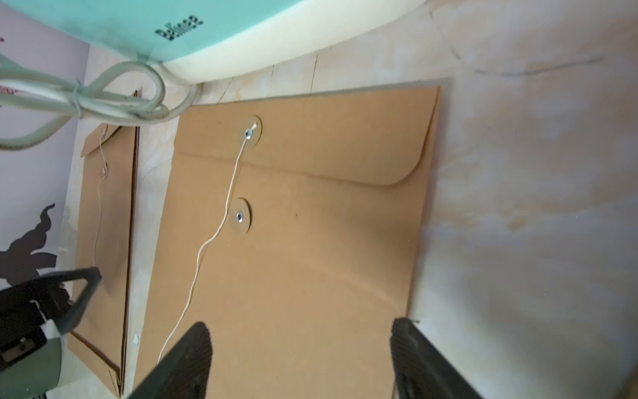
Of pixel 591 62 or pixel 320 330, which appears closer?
pixel 591 62

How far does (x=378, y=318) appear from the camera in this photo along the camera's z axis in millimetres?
133

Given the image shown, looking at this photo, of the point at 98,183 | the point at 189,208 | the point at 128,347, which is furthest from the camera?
the point at 98,183

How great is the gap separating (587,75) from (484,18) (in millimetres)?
43

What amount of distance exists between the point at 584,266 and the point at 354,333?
3.63 inches

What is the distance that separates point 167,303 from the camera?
248mm

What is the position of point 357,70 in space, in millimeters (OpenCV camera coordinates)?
(21, -68, 148)

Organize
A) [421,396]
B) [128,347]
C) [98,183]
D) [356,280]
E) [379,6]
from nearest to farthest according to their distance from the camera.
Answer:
1. [421,396]
2. [379,6]
3. [356,280]
4. [128,347]
5. [98,183]

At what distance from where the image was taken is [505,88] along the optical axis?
0.111 m

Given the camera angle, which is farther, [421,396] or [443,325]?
[443,325]

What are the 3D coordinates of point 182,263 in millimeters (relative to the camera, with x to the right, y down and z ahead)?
(-126, 54, 240)

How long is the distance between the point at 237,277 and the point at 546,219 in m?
0.173

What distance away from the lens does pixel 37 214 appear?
55.4cm

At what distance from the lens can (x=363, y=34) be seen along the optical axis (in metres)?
0.146

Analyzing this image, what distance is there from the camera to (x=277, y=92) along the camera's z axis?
184 millimetres

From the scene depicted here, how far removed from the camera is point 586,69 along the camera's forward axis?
0.098 metres

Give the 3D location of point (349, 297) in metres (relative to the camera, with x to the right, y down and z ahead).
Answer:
(0.015, 0.046, 0.143)

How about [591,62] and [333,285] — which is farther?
[333,285]

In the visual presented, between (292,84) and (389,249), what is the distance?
116 mm

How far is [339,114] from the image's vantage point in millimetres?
153

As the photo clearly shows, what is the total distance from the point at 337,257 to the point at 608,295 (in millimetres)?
98

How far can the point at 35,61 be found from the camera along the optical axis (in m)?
0.512

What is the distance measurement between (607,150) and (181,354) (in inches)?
5.78
